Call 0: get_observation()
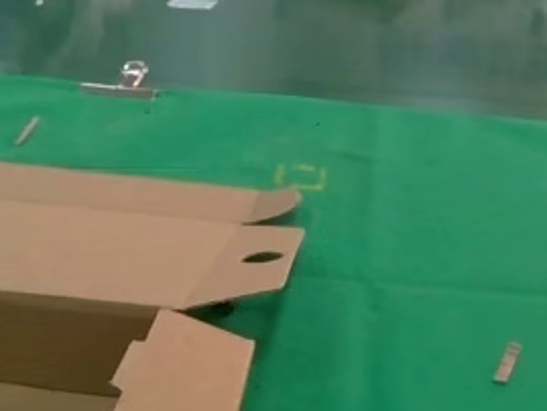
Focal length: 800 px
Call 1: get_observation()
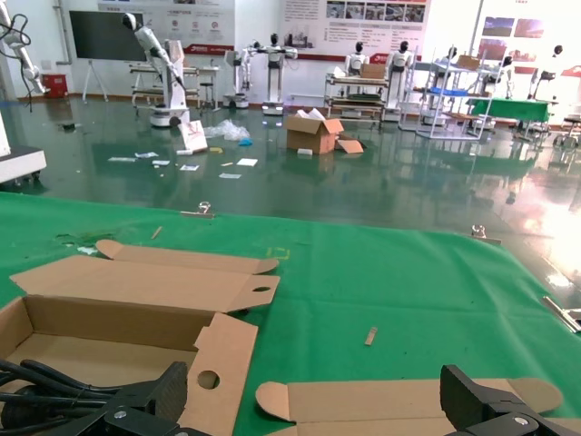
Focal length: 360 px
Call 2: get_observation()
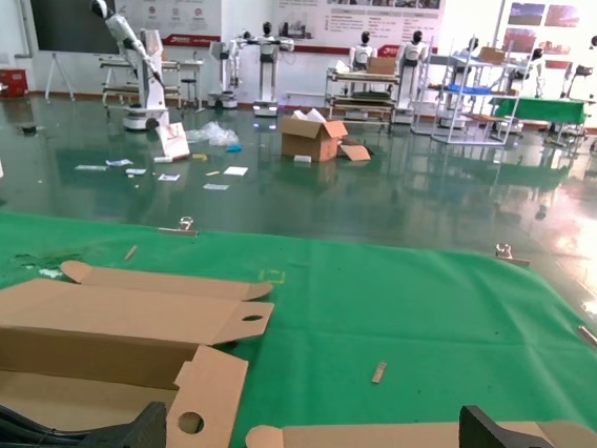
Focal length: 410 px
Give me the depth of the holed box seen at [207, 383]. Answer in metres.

0.34 meters

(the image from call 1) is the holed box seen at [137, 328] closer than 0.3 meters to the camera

no

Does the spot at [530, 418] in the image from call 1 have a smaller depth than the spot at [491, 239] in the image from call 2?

yes

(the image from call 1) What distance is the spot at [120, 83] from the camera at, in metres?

5.76 meters

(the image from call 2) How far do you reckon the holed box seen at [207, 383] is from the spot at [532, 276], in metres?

0.56 meters

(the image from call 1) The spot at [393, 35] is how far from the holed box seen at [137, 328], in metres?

5.89 meters

